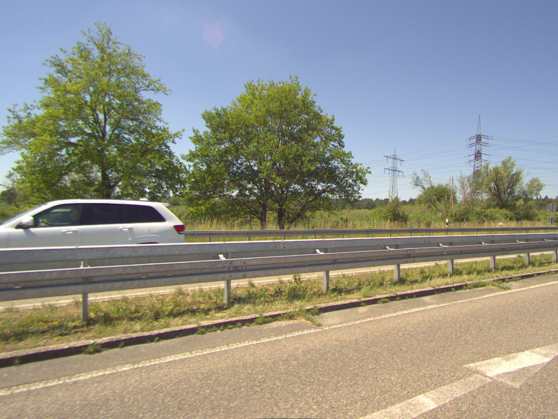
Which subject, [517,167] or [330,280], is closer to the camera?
[330,280]

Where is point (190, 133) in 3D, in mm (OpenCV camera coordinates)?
(-6759, -5542, 26503)

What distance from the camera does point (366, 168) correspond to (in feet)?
98.8

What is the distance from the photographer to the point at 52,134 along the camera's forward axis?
63.2ft

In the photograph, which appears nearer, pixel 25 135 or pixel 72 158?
pixel 25 135

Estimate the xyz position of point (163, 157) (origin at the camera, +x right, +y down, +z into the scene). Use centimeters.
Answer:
(-661, -287, 1991)

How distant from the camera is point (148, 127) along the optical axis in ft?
74.8

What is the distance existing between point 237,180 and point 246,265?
22127 millimetres

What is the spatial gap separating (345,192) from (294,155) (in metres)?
8.01

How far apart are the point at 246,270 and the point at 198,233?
117 inches

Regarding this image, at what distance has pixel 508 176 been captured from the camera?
5625cm

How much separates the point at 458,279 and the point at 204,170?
67.1ft

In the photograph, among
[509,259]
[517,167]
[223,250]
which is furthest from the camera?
[517,167]

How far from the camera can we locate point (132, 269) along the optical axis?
4.50 m

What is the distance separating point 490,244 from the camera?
8.94 metres

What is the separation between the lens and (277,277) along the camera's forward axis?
7017mm

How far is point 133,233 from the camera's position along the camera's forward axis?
23.8ft

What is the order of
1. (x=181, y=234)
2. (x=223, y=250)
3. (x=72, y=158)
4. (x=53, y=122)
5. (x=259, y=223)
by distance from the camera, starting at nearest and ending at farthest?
(x=223, y=250) → (x=181, y=234) → (x=259, y=223) → (x=53, y=122) → (x=72, y=158)

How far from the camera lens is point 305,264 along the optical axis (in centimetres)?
595

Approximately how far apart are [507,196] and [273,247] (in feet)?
206

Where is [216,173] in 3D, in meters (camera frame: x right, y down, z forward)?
(-5.10, -2.78, 28.03)

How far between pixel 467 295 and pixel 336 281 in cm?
244

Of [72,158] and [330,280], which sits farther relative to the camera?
[72,158]
